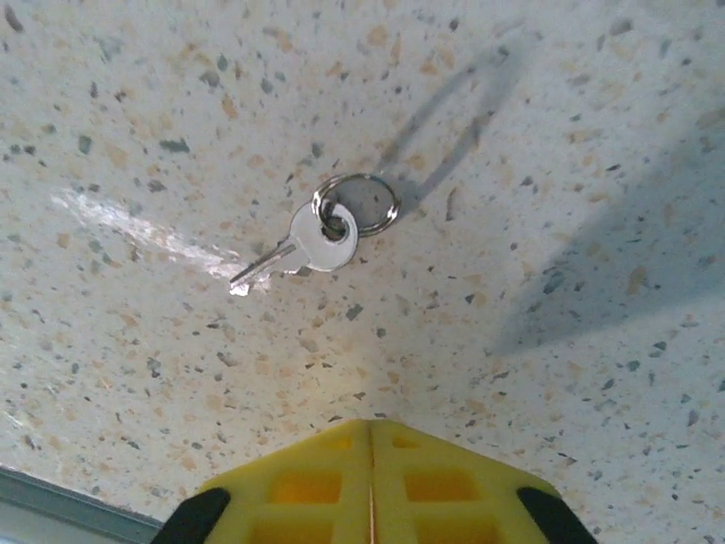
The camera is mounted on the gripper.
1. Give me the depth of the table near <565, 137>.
0.081 m
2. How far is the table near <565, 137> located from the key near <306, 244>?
0.053 m
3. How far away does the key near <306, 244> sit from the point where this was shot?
0.090 m
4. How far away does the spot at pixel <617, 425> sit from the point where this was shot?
0.101 m
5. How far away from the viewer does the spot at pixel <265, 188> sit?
0.087 m
